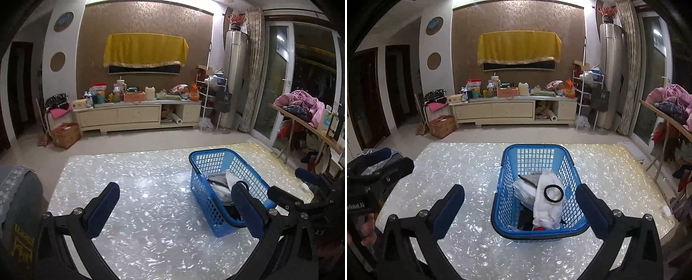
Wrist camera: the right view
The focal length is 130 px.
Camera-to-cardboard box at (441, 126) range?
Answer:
147.2 cm
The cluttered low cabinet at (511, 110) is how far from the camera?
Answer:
163.7 cm
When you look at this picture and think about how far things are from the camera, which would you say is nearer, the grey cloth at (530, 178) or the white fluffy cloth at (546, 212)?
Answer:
The white fluffy cloth
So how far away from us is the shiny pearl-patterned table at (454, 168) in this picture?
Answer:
48.5 cm
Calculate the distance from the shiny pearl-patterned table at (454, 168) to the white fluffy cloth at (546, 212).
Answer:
40.5 cm
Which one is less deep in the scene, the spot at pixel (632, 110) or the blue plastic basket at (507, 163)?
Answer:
The blue plastic basket at (507, 163)
